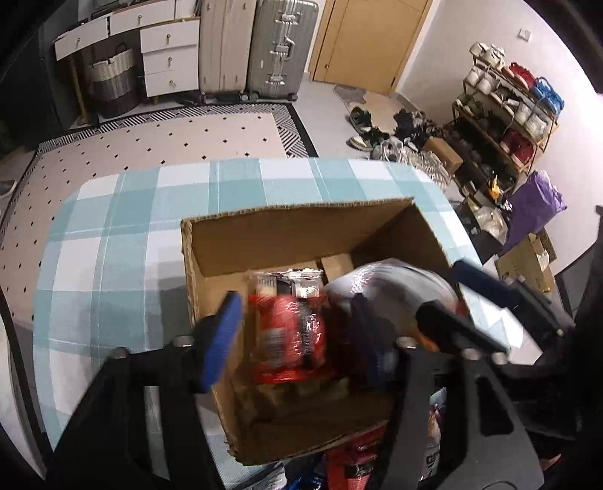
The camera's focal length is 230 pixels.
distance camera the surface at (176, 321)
19.7 centimetres
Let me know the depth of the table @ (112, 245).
21.9 centimetres
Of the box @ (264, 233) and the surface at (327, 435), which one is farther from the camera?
The box @ (264, 233)
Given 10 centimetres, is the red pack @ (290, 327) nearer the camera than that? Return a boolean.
False
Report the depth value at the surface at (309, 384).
18.3 centimetres
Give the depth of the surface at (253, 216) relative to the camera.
15.8 centimetres
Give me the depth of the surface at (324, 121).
130.1 centimetres
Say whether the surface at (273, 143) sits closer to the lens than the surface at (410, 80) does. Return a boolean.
True
